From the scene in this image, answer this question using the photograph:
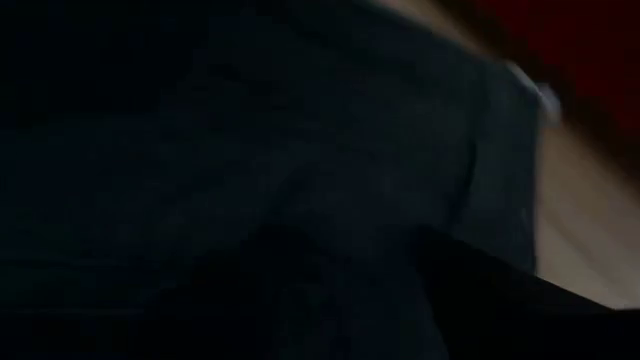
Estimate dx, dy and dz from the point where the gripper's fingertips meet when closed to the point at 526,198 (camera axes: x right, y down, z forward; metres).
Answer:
(0.132, -0.007, 0.108)

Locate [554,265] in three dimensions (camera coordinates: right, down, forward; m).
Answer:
(0.150, 0.053, 0.201)

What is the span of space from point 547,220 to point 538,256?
27 millimetres

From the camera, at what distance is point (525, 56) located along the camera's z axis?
0.883ft

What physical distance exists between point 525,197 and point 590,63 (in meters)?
0.119

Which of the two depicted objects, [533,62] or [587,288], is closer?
[587,288]

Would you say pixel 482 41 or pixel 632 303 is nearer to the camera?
pixel 632 303

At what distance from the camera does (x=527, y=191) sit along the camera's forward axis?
21.9cm

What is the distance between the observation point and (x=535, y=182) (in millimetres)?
224

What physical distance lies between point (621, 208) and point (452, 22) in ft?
0.644

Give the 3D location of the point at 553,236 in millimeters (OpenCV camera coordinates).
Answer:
(154, 36, 208)

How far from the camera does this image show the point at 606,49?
0.737 ft

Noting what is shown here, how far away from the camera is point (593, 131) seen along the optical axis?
9.40 inches

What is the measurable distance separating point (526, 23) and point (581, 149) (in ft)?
0.376

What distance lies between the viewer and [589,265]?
19.9cm

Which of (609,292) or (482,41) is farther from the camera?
(482,41)

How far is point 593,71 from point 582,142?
5.5cm

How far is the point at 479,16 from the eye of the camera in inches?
11.39

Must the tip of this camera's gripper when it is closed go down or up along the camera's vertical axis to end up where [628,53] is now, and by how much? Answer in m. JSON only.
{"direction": "up", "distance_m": 0.105}

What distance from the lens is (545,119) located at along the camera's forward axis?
245 millimetres

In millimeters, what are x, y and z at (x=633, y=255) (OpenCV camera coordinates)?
(198, 46, 200)

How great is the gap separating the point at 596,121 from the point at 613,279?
0.393 feet

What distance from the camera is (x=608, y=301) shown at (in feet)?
0.624

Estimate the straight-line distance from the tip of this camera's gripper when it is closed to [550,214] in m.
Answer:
0.180
